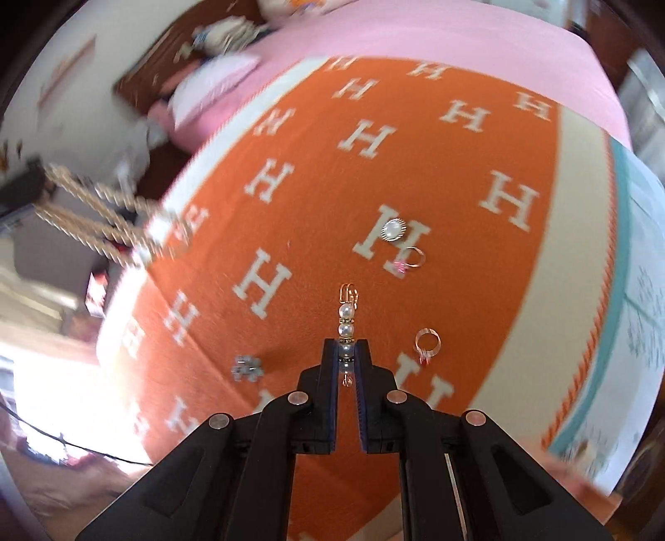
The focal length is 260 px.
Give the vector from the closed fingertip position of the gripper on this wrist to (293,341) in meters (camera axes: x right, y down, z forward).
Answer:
(-0.038, 0.004, 0.051)

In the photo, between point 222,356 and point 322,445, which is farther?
point 222,356

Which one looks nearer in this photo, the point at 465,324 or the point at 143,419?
the point at 465,324

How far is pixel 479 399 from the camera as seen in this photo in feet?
0.440

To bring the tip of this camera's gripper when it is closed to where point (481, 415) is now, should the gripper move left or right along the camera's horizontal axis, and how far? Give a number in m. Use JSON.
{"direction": "right", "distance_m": 0.042}

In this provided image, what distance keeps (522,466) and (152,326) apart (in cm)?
33.2

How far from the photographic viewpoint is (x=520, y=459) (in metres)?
0.044

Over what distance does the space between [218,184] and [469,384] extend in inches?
12.65

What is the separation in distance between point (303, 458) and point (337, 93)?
1.275ft

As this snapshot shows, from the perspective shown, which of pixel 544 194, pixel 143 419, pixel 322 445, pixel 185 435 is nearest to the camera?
pixel 322 445

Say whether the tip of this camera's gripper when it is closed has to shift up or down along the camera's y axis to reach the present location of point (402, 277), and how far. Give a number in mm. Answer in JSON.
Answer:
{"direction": "up", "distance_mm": 43}

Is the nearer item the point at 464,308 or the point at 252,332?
the point at 464,308

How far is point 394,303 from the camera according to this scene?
6.63 inches

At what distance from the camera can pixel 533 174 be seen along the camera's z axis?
16.2 cm

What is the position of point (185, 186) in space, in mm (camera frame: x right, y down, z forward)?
(-225, -142, 292)

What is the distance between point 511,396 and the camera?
0.419 feet

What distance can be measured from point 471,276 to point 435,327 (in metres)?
0.043

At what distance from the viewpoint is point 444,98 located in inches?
8.37

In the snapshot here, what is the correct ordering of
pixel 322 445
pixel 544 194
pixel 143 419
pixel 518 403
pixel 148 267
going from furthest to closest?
pixel 148 267 → pixel 143 419 → pixel 544 194 → pixel 518 403 → pixel 322 445

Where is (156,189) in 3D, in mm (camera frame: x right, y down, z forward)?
(-960, -497, 984)

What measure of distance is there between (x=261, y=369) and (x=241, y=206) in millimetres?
162

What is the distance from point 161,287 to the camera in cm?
24.6

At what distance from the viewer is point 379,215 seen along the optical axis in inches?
7.50

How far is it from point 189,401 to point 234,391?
0.208ft

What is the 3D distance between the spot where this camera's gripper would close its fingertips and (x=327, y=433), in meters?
0.062

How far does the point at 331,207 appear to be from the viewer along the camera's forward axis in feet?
0.673

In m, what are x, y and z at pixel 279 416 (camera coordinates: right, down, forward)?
(-0.019, 0.039, 0.068)
